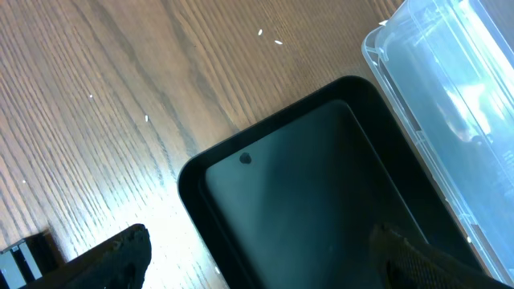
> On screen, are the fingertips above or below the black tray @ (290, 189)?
Below
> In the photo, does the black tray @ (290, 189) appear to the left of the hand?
Nope
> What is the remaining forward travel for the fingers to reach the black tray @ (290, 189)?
13.7 cm
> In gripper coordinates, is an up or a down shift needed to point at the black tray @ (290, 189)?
Down
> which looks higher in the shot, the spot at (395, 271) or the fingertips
The fingertips
